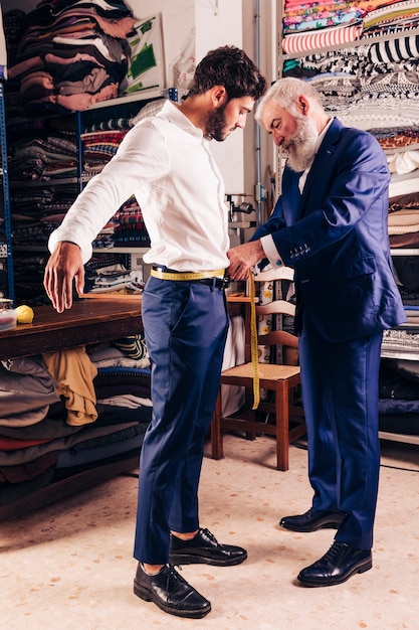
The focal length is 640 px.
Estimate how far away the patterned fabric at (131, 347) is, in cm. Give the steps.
Opposite edges: (111, 345), (146, 345)
Real span ≈ 16.7 cm
Span in pixels = 146 − 111 = 35 px
Depth = focal length × real span / span in pixels = 640 × 16.7 / 35 = 305.4 cm
